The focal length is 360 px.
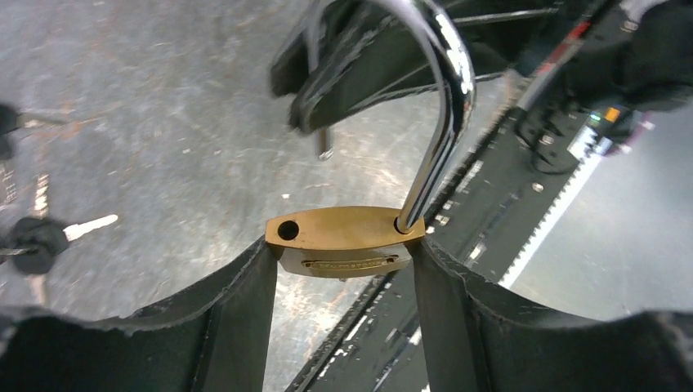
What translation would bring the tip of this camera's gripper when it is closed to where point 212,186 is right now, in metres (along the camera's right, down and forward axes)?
(-0.125, -0.028, 0.174)

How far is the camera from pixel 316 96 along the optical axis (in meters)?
0.090

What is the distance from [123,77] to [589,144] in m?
0.499

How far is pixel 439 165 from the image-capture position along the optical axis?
9.8 cm

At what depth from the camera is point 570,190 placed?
422 millimetres

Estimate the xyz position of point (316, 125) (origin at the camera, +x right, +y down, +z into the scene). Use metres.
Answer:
(-0.010, -0.020, 0.098)

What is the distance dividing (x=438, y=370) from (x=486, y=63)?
9.9 centimetres

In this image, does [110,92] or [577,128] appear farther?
[577,128]

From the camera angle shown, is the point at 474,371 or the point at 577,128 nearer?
the point at 474,371

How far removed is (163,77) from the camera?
0.999 feet

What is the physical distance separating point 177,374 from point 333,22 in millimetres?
81

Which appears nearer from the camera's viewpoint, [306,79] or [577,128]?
[306,79]

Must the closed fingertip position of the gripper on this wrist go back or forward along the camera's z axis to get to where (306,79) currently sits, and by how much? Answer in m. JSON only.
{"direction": "back", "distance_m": 0.055}

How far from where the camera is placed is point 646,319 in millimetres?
35

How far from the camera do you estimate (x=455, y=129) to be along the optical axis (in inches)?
3.42

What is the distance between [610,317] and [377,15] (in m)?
0.539

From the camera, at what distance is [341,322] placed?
1.207 feet

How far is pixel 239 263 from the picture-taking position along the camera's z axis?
0.108 meters

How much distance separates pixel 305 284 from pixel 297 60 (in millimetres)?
291

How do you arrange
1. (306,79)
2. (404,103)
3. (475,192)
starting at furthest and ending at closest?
(475,192), (404,103), (306,79)

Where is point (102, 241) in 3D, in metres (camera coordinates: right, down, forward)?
(-0.216, 0.038, 0.304)

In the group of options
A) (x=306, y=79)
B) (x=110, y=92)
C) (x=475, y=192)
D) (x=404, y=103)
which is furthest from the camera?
(x=475, y=192)

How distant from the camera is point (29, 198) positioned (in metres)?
0.287

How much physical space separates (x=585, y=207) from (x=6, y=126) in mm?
583

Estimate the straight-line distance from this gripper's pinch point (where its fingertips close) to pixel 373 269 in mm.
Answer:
19

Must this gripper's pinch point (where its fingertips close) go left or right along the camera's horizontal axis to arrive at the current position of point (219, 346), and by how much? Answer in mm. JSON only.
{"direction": "left", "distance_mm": 26}

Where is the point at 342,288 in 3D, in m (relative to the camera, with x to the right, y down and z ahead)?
(-0.010, 0.094, 0.364)
